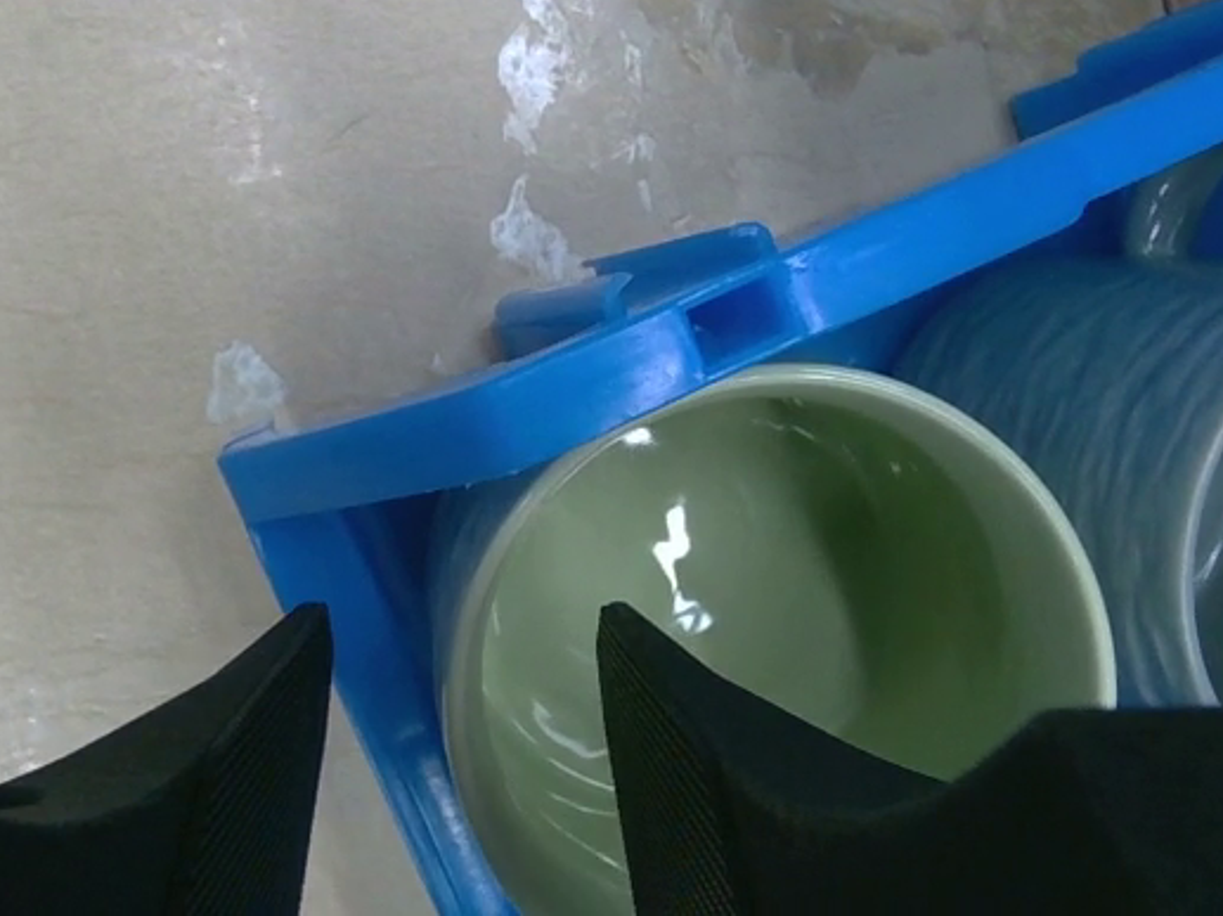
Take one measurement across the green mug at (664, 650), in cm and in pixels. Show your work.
Real size ≈ 9.7 cm
Edges: (446, 741), (1047, 491)
Size in the image = √((1047 - 446)² + (741 - 491)²) = 651 px
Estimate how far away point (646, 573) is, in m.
0.225
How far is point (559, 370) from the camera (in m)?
0.115
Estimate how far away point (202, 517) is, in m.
0.217
